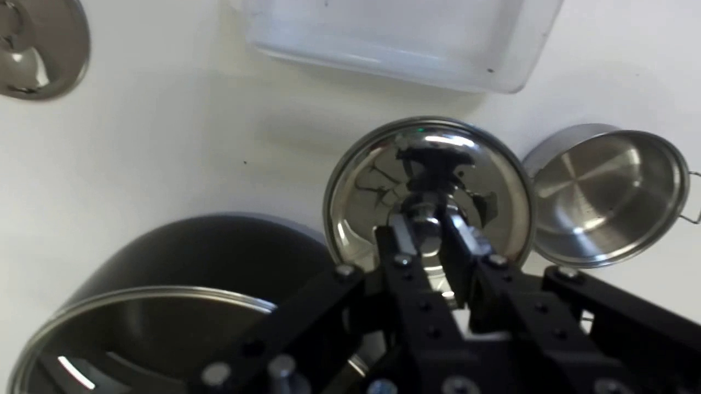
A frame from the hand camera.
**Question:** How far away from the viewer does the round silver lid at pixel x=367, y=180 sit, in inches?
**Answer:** 7.3 inches

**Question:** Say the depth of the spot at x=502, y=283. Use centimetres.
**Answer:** 11.6 centimetres

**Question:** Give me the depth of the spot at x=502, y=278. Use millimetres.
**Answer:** 119 millimetres

